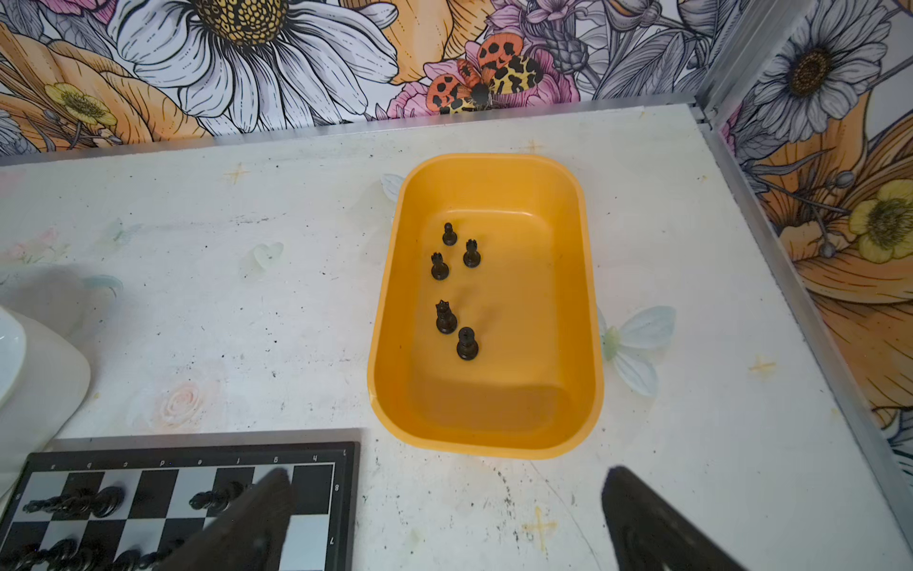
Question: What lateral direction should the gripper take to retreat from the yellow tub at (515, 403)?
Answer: left

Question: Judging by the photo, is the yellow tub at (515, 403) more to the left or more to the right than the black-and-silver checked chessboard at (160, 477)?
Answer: right

